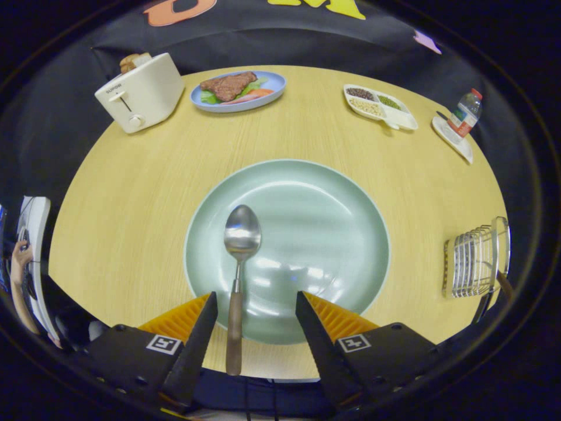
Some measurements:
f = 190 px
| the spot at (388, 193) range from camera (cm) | 23.0 |
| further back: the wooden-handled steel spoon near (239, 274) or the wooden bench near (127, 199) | wooden bench |
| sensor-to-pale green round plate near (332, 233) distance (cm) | 19.5 |
